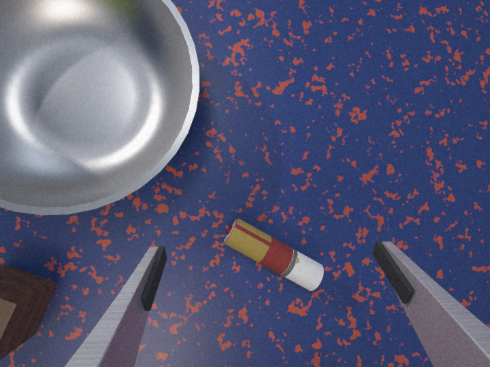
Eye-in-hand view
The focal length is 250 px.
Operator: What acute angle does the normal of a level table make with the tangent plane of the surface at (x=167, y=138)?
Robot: Approximately 40 degrees
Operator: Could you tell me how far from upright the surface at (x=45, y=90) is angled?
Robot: Approximately 90 degrees
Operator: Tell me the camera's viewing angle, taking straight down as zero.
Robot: Approximately 7 degrees
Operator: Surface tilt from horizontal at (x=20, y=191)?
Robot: Approximately 55 degrees
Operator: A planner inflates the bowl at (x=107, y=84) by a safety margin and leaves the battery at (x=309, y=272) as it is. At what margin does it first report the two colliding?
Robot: Approximately 4.2 centimetres
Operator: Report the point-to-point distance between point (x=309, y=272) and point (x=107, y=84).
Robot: Approximately 13.7 centimetres
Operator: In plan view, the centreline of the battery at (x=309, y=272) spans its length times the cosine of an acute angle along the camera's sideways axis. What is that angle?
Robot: Approximately 29 degrees
